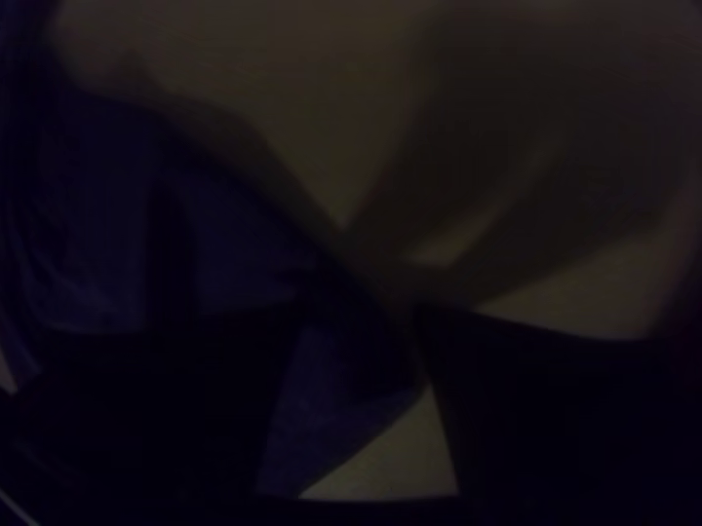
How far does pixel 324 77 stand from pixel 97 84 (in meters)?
0.14

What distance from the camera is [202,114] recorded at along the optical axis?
0.384 ft

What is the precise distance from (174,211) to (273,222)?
0.114 ft

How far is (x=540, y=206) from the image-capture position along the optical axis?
10.0cm

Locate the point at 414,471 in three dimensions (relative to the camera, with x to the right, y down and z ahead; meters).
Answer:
(0.026, 0.092, 0.123)

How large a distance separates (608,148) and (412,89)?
77 millimetres

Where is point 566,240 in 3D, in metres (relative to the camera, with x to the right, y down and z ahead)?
(0.075, -0.006, 0.099)

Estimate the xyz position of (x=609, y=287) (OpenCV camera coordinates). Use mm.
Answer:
(96, 13, 98)

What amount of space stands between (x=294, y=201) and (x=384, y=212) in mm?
31

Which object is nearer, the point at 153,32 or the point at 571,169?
the point at 571,169

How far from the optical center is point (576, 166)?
9.5cm

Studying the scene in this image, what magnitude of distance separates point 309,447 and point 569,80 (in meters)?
0.16

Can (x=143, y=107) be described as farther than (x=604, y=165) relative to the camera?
Yes

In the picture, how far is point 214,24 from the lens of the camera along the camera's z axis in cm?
11.1

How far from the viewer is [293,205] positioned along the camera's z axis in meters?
0.11

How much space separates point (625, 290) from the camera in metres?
0.10

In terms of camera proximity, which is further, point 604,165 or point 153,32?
point 153,32

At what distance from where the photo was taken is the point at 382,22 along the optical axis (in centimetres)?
9.9

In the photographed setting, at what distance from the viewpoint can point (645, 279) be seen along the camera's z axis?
9.4 cm

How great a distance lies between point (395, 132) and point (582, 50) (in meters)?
0.09

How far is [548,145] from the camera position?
9.6cm
